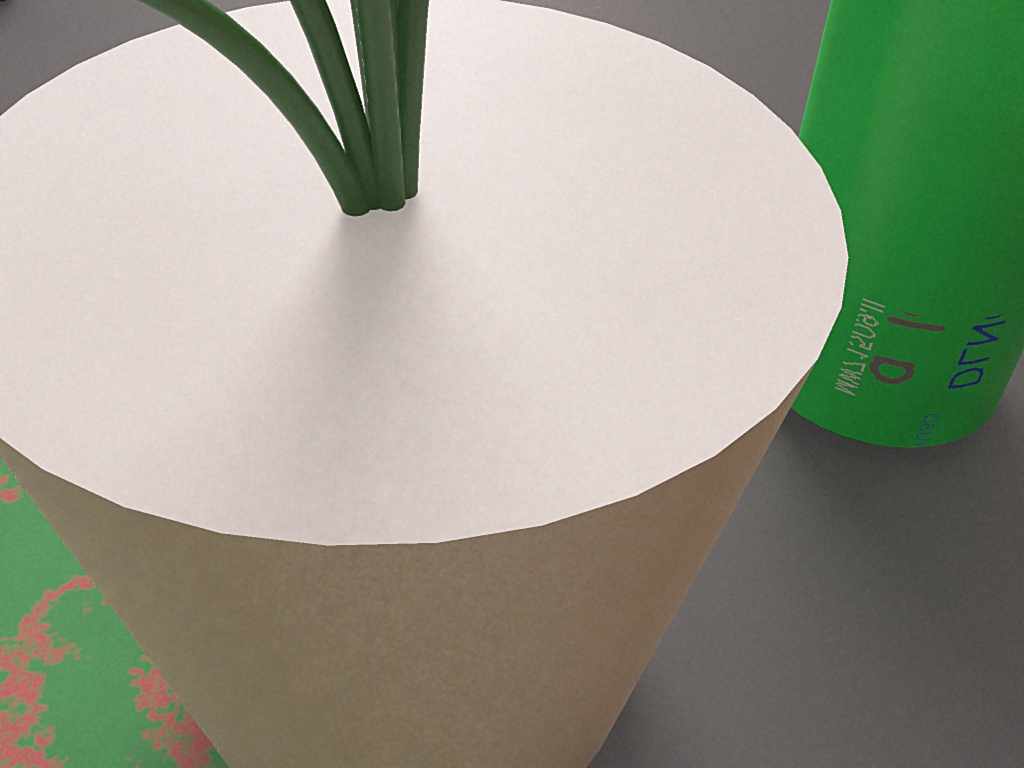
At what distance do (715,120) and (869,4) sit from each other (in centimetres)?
6.7

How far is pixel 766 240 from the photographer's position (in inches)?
6.12

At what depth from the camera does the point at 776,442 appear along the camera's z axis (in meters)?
0.288

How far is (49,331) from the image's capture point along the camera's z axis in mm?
137

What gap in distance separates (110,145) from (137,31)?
29.8 cm

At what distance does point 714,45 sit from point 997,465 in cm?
22.4

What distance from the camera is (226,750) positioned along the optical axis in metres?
0.193

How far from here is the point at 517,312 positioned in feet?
0.468

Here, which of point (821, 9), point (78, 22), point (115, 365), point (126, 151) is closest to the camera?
point (115, 365)

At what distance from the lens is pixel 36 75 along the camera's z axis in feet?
1.341

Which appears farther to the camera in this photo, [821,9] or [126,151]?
[821,9]

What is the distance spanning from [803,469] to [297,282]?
172mm

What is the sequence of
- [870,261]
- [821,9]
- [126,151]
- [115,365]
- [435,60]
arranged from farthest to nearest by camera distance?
[821,9]
[870,261]
[435,60]
[126,151]
[115,365]

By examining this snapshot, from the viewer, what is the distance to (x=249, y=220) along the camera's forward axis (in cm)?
15.5

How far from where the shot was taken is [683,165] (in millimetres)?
169

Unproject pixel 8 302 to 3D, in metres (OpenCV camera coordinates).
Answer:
(-0.063, -0.010, 0.141)

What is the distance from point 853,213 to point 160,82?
14.6cm

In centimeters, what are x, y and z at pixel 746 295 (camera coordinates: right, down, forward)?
(3.0, -1.1, 14.7)

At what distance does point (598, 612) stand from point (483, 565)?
28mm

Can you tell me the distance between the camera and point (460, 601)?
128 millimetres

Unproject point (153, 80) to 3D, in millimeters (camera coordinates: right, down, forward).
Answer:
(-58, -49, 182)

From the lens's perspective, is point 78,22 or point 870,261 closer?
point 870,261

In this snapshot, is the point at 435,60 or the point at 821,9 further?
the point at 821,9
